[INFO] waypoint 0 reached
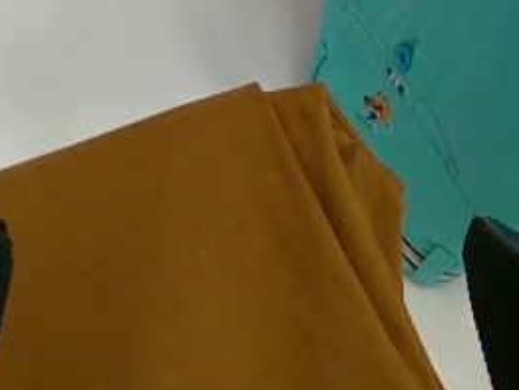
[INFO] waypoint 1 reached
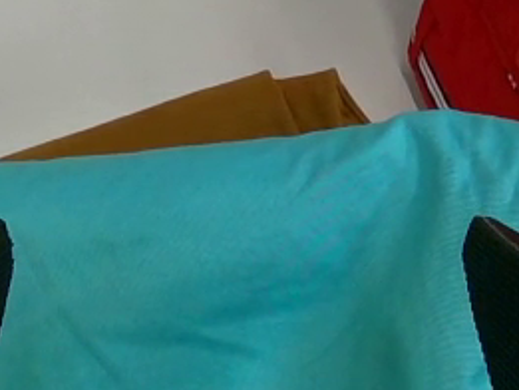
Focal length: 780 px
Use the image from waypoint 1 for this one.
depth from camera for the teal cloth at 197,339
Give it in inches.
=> 8.9
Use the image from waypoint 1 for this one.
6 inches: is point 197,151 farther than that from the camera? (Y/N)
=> Y
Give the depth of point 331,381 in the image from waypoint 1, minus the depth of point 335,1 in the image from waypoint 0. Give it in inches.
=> -11.6
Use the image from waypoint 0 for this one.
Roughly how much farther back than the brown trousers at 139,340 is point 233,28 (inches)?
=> 14.3
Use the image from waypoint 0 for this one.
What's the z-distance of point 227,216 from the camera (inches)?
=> 11.3
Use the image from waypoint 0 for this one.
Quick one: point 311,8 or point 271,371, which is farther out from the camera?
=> point 311,8
